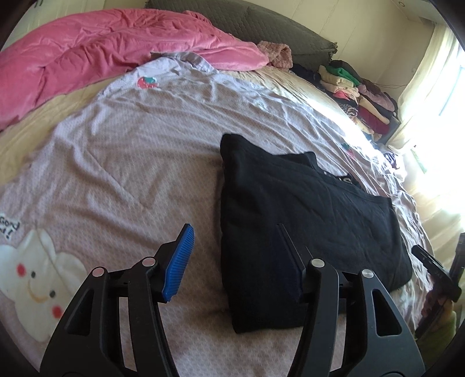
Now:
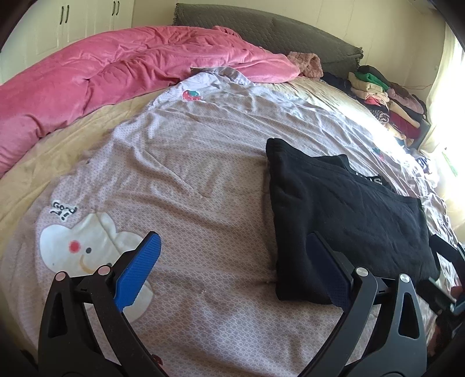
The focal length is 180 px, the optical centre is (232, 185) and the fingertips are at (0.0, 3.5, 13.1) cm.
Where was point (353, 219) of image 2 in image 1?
[322, 229]
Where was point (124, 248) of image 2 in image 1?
[68, 273]
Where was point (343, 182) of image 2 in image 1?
[311, 185]
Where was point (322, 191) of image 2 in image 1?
[286, 197]
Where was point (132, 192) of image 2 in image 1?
[69, 204]
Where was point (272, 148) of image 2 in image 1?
[228, 146]
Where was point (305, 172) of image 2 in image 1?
[266, 175]
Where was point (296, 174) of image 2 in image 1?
[255, 177]
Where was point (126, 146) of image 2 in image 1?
[67, 145]
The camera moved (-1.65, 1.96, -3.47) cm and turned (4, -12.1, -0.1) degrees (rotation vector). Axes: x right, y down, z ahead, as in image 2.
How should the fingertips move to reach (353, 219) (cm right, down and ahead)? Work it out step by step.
Same point in image 1: (322, 229)
Lens distortion: large, but it mostly cancels out here
With the camera's turn undone = (322, 229) rotated by (-4, 12.1, 0.1) degrees = (379, 250)
Shift in y = 250 - 219 = 31 px
Pixels from centre = 250 - 185 = 65 px
Depth = (focal length · move down - pixels from centre · move ahead) / shift = (180 · 1.96 - 65 · (-3.47)) / 31 = (352.8 - (-225.55)) / 31 = 578.35 / 31 = 18.7 cm
Right of the camera ≈ 15.3 cm
Down from the camera ≈ 4.3 cm
From the fingertips = (right, down, depth) - fingertips = (15.3, 4.3, 18.7) - (0.0, 3.5, 13.1) = (15.3, 0.8, 5.6) cm
Between the fingers? no
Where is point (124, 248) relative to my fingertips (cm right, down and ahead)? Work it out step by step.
Same point in image 1: (68, 273)
Lens distortion: too large to triangulate
Estimated depth ≈ 14.1 cm
Right of the camera ≈ -10.3 cm
Down from the camera ≈ 6.1 cm
From the fingertips = (right, down, depth) - fingertips = (-10.3, 6.1, 14.1) - (0.0, 3.5, 13.1) = (-10.3, 2.6, 1.0) cm
Between the fingers? no
